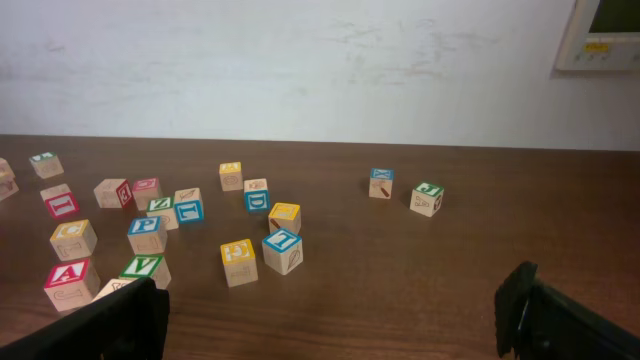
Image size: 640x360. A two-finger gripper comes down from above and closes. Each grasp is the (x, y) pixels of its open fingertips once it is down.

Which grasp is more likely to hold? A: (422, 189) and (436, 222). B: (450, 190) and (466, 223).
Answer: A

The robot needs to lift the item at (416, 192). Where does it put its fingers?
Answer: [[408, 196], [444, 211]]

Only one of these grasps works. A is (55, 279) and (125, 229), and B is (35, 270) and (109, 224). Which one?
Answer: B

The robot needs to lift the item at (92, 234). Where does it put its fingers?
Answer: [[51, 250], [104, 241]]

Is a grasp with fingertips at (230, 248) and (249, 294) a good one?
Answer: Yes

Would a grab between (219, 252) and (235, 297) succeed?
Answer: Yes

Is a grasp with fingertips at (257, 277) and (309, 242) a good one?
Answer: No

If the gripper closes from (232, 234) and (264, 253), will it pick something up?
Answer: No

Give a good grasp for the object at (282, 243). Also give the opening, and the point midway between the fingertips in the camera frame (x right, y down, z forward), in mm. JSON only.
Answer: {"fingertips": [[260, 240], [309, 276]], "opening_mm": 79, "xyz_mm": [-36, 84, 349]}

